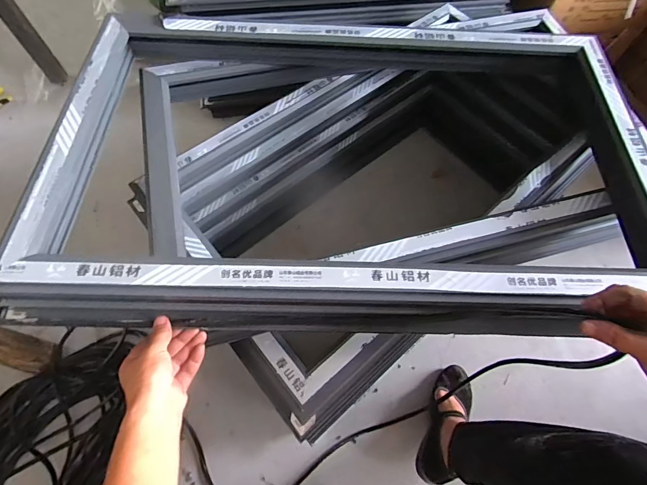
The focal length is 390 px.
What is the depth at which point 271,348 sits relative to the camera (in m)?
0.577

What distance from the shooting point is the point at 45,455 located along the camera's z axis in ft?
2.780

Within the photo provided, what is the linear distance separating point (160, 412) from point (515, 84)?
3.215 ft

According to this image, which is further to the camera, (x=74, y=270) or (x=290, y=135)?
(x=290, y=135)

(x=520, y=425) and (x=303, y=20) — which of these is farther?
(x=303, y=20)

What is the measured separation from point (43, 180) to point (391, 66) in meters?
0.738

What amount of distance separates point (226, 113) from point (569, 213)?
1037 mm

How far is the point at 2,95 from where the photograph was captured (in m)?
1.275

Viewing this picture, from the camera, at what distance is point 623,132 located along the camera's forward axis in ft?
1.831

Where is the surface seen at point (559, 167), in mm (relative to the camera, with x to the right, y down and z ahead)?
(453, -145, 711)

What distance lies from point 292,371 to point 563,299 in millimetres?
366

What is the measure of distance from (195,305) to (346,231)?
716 millimetres

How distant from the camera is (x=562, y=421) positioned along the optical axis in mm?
932

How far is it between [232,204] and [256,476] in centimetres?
58.4

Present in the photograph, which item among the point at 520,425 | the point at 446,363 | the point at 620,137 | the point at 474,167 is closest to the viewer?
the point at 620,137

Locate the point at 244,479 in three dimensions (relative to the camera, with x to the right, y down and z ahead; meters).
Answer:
(-0.164, 0.495, 0.852)

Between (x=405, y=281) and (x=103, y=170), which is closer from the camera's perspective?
(x=405, y=281)

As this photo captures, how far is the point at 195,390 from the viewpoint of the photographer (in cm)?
90.6

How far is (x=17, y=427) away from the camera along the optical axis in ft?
2.906

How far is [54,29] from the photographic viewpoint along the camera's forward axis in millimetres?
1368

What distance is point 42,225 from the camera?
0.500m

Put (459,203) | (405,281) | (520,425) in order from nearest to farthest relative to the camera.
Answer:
(405,281) → (520,425) → (459,203)

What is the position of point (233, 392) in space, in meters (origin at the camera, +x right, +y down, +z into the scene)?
(-0.202, 0.335, 0.905)
